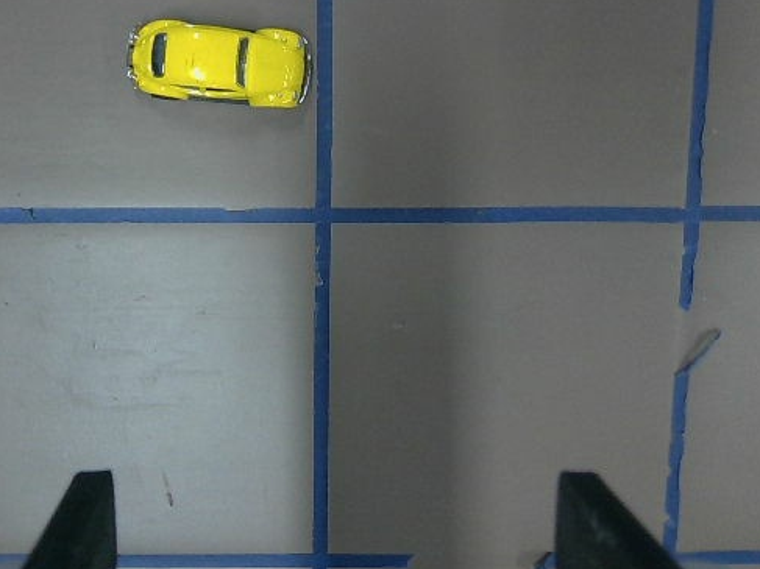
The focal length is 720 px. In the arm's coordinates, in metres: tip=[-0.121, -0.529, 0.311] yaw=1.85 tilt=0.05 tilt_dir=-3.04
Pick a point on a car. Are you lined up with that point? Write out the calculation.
Car: pixel (181, 60)
Where the gripper would land: (293, 286)
Gap right in the image ≈ -0.064 m
Gap up in the image ≈ 0.143 m
Image right, in the arm's axes = (cos(yaw), sin(yaw)) = (cos(1.85), sin(1.85)) = (-0.276, 0.961)
Image up, in the arm's axes = (-sin(yaw), cos(yaw)) = (-0.961, -0.276)
Move = gap right * image right + gap up * image up = -0.064 * (-0.276, 0.961) + 0.143 * (-0.961, -0.276) = (-0.120, -0.101) m
Target = tip + move = (-0.121, -0.529) + (-0.120, -0.101) = (-0.241, -0.630) m
Distance to move = sqrt((-0.120)^2 + (-0.101)^2) = 0.157 m
Lined up (within 0.02 m)? 0.157 >= 0.02, so no
